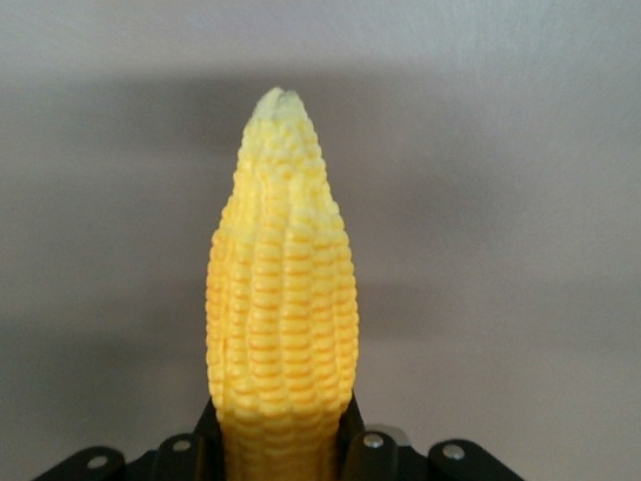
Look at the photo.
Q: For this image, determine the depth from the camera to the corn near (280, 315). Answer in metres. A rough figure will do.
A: 0.12 m.
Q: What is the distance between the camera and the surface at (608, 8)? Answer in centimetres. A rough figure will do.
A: 16 cm.
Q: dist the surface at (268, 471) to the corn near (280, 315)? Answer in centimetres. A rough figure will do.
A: 4 cm.
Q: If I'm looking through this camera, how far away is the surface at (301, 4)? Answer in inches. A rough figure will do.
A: 7 in.
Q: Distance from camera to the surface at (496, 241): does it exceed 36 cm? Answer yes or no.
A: No.
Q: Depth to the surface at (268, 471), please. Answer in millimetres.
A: 120 mm.
